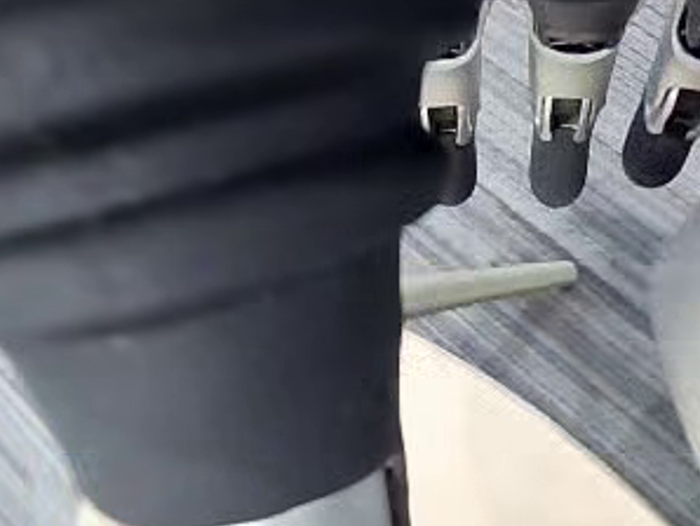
Would you say the spot at [12, 409] or the spot at [236, 90] is farther from the camera? spot at [12, 409]
Distance of the spot at [221, 475] from the lens? Give it in cm. Digits only. 5.8
In this picture, how far from the camera is the spot at [135, 268]? Give it in cm. Digits only. 5.0
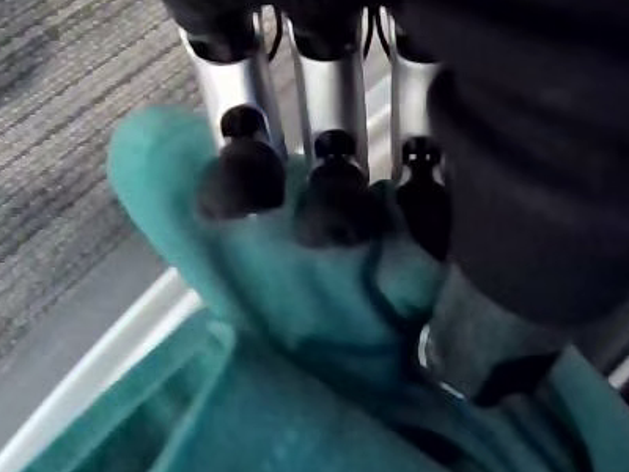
Would you say the spot at [450, 279] or the spot at [18, 354] is farther from the camera? spot at [18, 354]
Distance of the spot at [154, 405] from the lens? Give it in cm. Digits only. 9.1
In this picture, how far from the camera is the spot at [546, 246]? Give it in cm. Digits only. 5.5
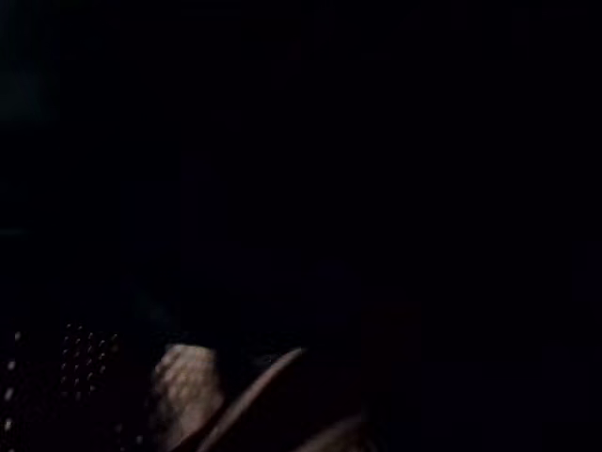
Distance of the spot at [96, 359] from the lens? Give it in cm. Digits only. 8.1
In this picture, how far from the camera is the spot at [287, 353]? Give it in cm. Digits only. 6.5
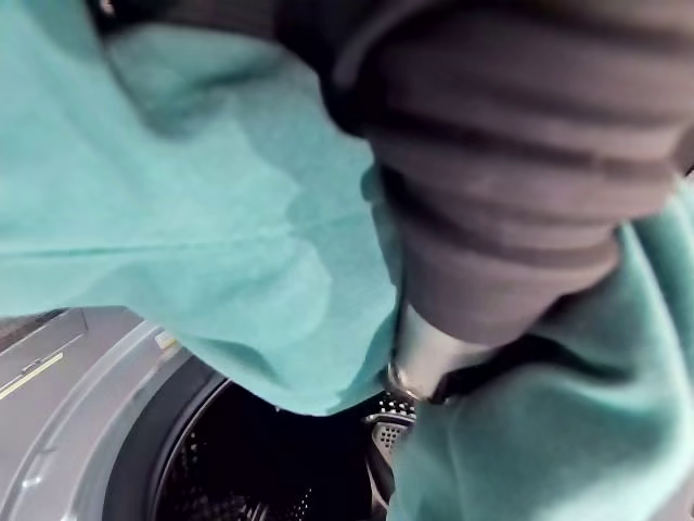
Distance of the spot at [143, 163] from the lens? Give it in cm. Digits only. 6.4
In this picture, how far from the camera is the spot at [350, 278]? Give it in cm. Digits only. 7.6
